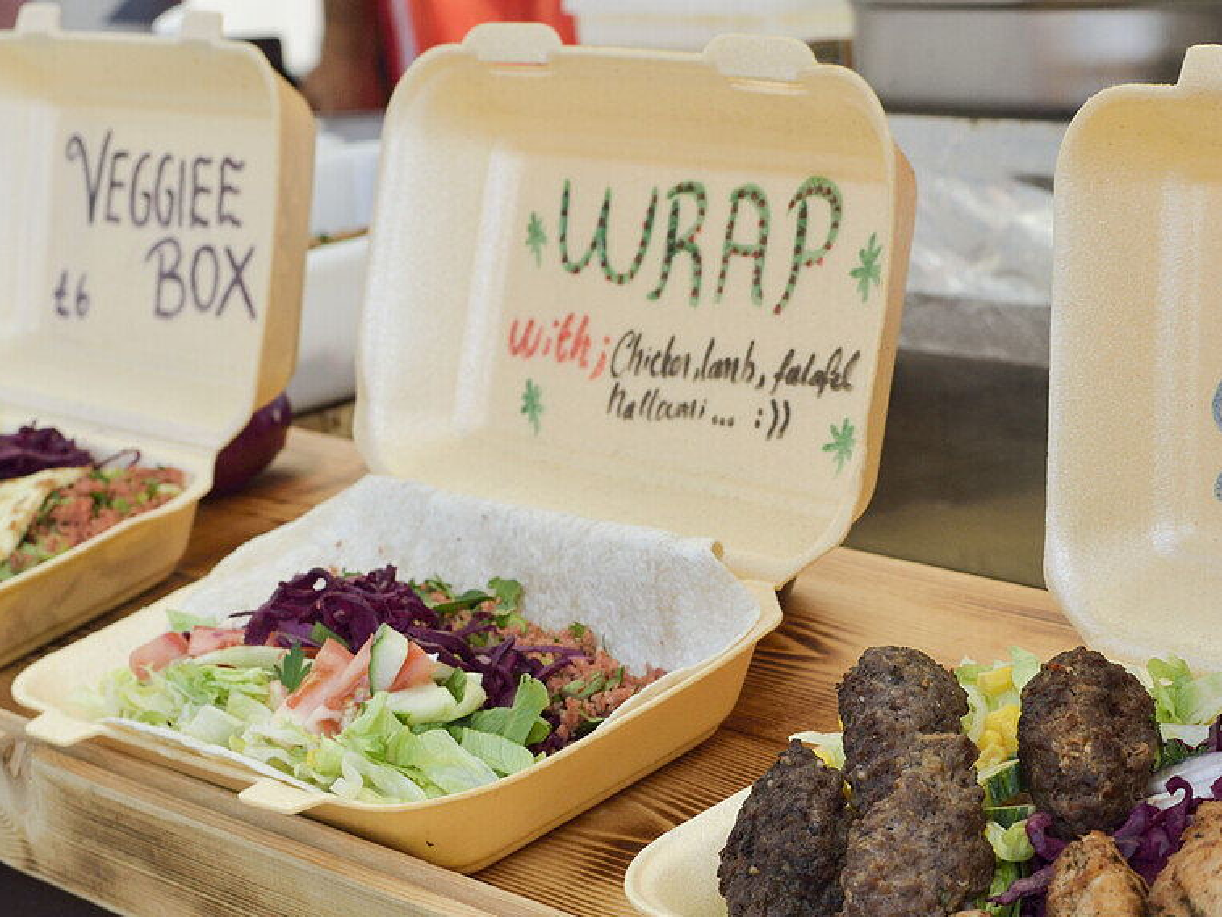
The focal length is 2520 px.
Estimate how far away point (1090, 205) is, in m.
0.866
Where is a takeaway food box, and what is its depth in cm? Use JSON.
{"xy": [591, 388], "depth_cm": 105.8}
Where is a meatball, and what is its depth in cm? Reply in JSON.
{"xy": [916, 854], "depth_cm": 75.0}
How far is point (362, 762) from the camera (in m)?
0.863
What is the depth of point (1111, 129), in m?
0.856
